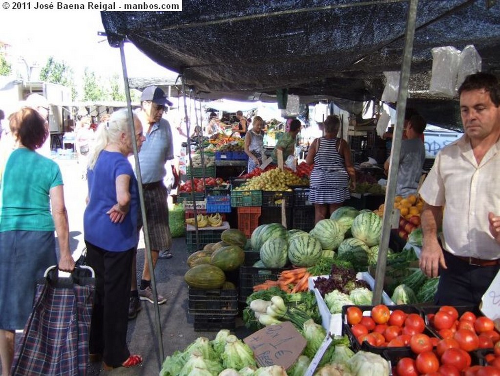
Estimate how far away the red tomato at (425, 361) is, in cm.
173.7
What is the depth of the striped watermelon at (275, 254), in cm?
448.4
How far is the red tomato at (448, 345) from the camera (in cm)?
182.6
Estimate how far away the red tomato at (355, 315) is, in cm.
219.5
